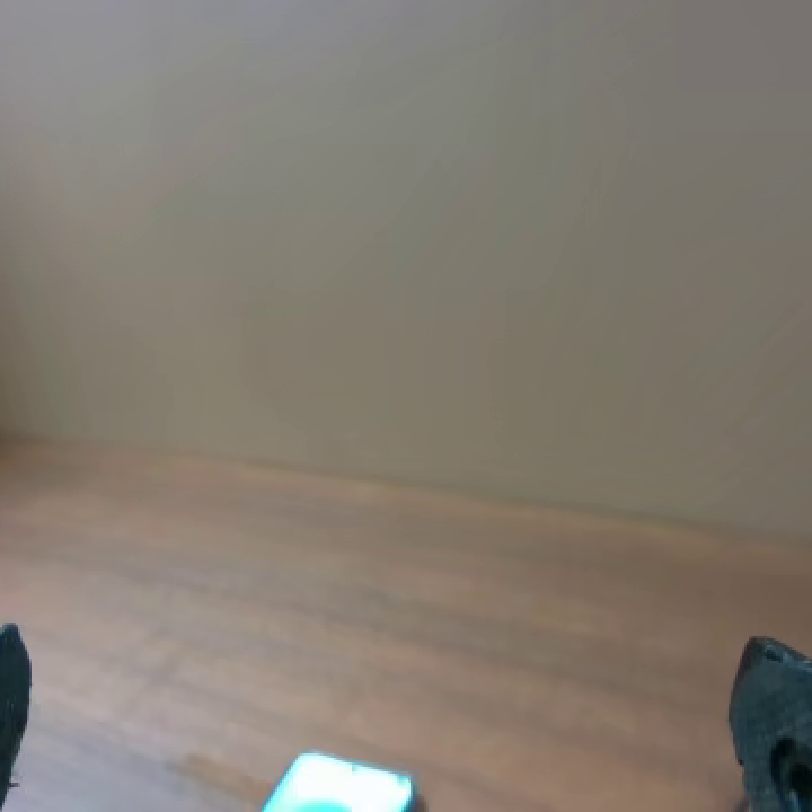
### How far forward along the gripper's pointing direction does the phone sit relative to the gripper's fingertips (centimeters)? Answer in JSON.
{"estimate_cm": 18.7}

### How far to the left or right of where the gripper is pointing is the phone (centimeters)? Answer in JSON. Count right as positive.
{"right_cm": -1.7}

